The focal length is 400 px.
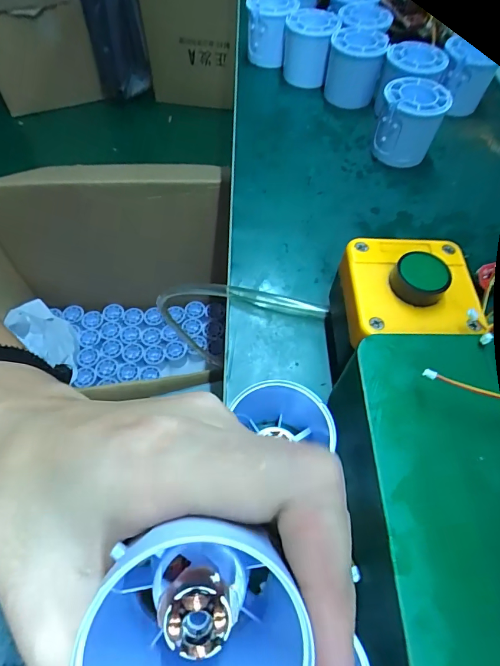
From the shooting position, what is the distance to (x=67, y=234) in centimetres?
88.0

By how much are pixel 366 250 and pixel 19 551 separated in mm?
206

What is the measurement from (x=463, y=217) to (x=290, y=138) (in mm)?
175

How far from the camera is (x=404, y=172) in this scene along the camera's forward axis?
0.363m

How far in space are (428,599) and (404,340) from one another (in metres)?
0.104

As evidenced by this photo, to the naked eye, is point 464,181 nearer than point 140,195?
Yes

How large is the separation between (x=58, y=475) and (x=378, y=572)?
0.472 feet

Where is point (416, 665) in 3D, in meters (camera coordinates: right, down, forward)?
(0.054, 0.107, 0.128)

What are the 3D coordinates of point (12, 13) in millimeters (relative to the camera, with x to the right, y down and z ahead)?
(-893, -1202, 1495)

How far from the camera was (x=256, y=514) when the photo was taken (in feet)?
0.306

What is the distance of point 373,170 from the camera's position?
1.197 ft

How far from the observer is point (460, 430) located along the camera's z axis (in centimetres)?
16.8

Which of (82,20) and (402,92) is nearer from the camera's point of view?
(402,92)

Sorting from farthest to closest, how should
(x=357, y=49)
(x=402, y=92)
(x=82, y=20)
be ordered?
(x=82, y=20) > (x=357, y=49) > (x=402, y=92)

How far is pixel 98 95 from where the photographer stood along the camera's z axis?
1.688 meters

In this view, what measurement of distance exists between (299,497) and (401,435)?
94mm

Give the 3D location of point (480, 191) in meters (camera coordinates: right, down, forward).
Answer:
(0.202, -0.124, 0.348)

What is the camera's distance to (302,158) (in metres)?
0.370

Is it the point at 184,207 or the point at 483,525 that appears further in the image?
the point at 184,207

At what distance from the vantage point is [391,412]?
0.172 m

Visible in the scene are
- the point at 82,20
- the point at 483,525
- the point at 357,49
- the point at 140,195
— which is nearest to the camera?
the point at 483,525

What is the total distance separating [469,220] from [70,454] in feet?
1.118

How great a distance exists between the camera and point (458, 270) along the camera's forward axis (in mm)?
224
